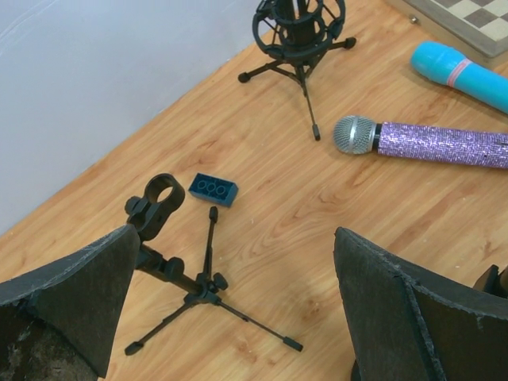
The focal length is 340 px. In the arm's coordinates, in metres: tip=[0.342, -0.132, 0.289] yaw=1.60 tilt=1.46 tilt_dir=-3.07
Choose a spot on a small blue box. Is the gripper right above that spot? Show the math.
Small blue box: pixel (213, 190)
Going straight down, the gripper lands at: (320, 338)
Offset right in the picture: about -0.120 m
Offset up in the picture: about 0.195 m
Picture right, in the arm's axes = (cos(yaw), sin(yaw)) = (cos(1.60), sin(1.60)) = (-0.029, 1.000)
Picture up, in the arm's axes = (-sin(yaw), cos(yaw)) = (-1.000, -0.029)
Move = offset right * picture right + offset up * picture up = -0.120 * (-0.029, 1.000) + 0.195 * (-1.000, -0.029) = (-0.192, -0.126) m
New position = tip + move = (0.342, -0.132) + (-0.192, -0.126) = (0.150, -0.258) m
Distance to move = sqrt((-0.192)^2 + (-0.126)^2) = 0.230 m
Lined up (within 0.02 m)? 0.230 >= 0.02, so no
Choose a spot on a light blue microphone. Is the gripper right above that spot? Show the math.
Light blue microphone: pixel (440, 63)
Going straight down, the gripper lands at: (320, 338)
Offset right in the picture: about 0.200 m
Offset up in the picture: about 0.317 m
Picture right, in the arm's axes = (cos(yaw), sin(yaw)) = (cos(1.60), sin(1.60)) = (-0.029, 1.000)
Picture up, in the arm's axes = (-sin(yaw), cos(yaw)) = (-1.000, -0.029)
Move = offset right * picture right + offset up * picture up = 0.200 * (-0.029, 1.000) + 0.317 * (-1.000, -0.029) = (-0.323, 0.191) m
New position = tip + move = (0.342, -0.132) + (-0.323, 0.191) = (0.019, 0.059) m
Distance to move = sqrt((-0.323)^2 + 0.191^2) = 0.375 m
Lined up (within 0.02 m)? 0.375 >= 0.02, so no
